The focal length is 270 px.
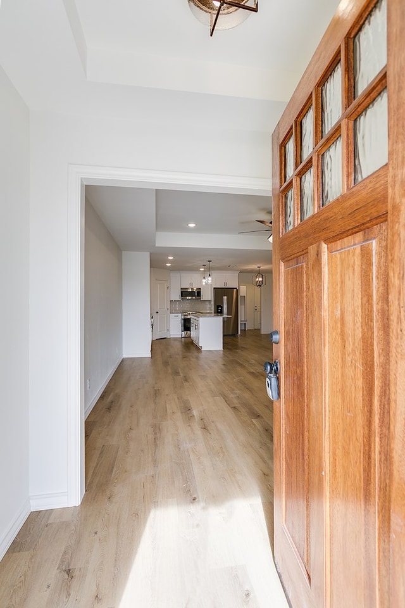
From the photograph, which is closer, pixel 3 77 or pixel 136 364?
pixel 3 77

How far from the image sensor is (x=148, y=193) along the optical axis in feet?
9.30

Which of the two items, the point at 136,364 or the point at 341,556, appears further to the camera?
the point at 136,364

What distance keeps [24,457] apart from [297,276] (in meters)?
1.87

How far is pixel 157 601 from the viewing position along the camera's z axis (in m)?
1.19

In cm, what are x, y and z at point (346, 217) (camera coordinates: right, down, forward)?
(39, -24, 75)

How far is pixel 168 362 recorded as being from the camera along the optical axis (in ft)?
19.2

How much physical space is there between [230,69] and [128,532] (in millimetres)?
2683

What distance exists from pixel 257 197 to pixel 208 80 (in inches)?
89.1

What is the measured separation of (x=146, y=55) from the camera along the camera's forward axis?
1.50m

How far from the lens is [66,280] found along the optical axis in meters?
1.74

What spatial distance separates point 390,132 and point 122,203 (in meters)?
3.00

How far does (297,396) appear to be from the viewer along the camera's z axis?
1081mm

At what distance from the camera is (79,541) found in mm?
1488

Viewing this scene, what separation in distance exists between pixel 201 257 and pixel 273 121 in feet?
17.1

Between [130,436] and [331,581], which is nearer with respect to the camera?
[331,581]

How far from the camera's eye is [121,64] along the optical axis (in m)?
1.48

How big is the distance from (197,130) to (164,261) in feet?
19.6

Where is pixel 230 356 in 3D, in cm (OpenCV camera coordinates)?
(65, 125, 646)

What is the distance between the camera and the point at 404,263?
1.77 feet

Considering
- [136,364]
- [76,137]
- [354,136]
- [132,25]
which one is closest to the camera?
[354,136]

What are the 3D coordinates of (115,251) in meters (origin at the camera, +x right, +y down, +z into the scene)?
(-1.65, -0.99, 5.20)

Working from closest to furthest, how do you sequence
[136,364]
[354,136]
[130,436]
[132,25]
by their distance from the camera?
[354,136]
[132,25]
[130,436]
[136,364]
